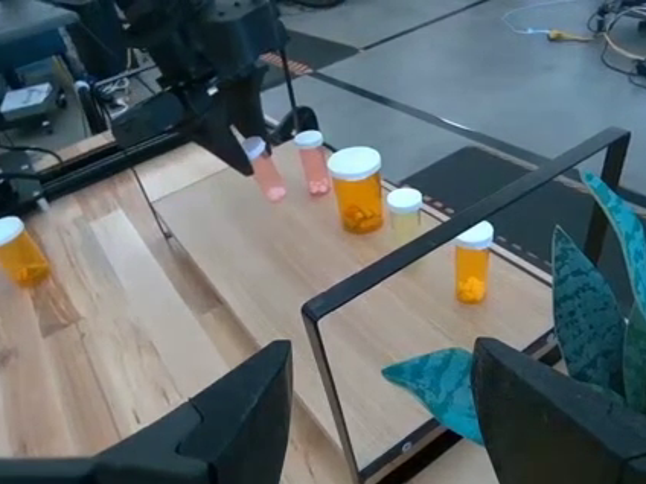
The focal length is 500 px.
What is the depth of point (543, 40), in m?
3.222
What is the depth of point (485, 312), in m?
0.358
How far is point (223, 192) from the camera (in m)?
0.543
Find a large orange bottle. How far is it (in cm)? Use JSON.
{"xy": [357, 186], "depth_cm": 41.3}
